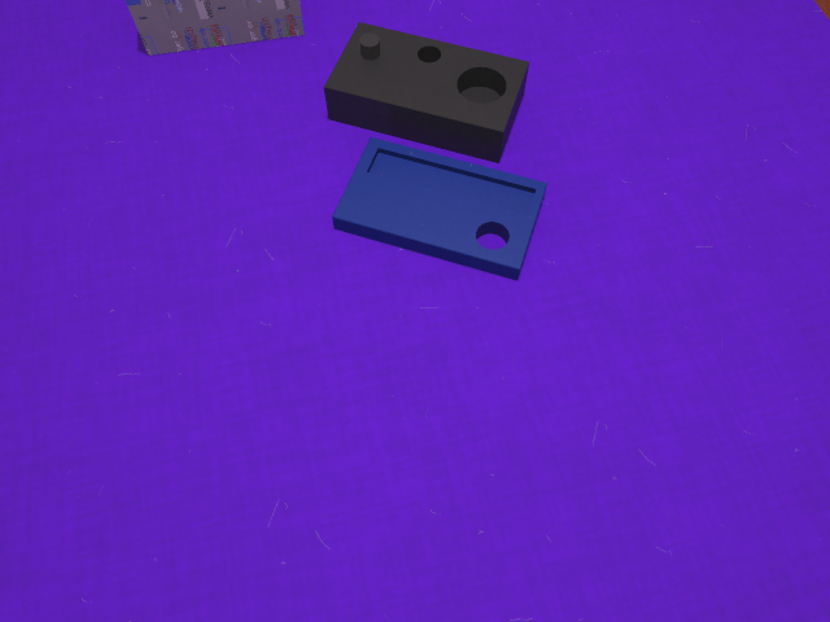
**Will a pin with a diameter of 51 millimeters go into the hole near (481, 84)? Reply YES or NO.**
NO

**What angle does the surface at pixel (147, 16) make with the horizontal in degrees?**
90°

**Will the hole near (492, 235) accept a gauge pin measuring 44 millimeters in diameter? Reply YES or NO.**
NO

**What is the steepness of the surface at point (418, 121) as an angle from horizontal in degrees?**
90°

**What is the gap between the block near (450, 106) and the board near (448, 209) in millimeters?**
16 millimeters

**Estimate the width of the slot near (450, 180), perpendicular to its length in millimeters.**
22 millimeters

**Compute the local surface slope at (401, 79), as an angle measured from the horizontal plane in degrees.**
0°

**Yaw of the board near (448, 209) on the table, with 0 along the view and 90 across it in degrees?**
71°

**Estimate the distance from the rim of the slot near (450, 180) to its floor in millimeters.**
5 millimeters

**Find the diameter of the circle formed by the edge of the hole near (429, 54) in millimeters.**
17 millimeters

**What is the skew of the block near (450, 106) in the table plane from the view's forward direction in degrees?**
71°

